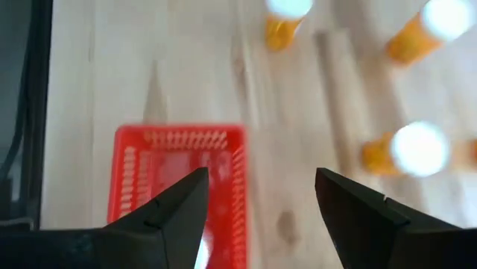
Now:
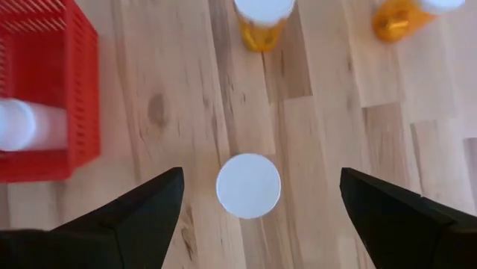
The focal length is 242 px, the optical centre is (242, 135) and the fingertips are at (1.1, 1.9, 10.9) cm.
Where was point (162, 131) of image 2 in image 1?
[291, 247]
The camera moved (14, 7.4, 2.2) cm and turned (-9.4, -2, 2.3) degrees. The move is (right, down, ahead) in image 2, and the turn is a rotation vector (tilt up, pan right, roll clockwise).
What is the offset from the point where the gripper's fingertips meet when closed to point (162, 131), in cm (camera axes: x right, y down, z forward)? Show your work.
Match in image 1: (291, 247)
Lens distortion: small
With the camera's turn undone = (291, 247) rotated by (9.4, 2, -2.3) degrees = (300, 200)
Parallax in x = 300 - 162 = 138 px
Pixels from centre = 300 - 242 = 58 px
Depth = (focal length * move right - pixels from centre * move ahead) / parallax = (242 * 14 - 58 * 2.2) / 138 = (3388 - 127.6) / 138 = 3260.4 / 138 = 23.6 cm
Right of the camera = (x - centre x) * depth / focal length = (162 - 242) * 23.6 / 242 = -7.8 cm
Down from the camera = (y - centre y) * depth / focal length = (131 - 135) * 23.6 / 242 = -0.4 cm
Offset = (right, down, depth) - fingertips = (-7.8, -0.4, 23.6) - (1.1, 1.9, 10.9) = (-8.9, -2.3, 12.7) cm
Is that point where the fingertips would close? no
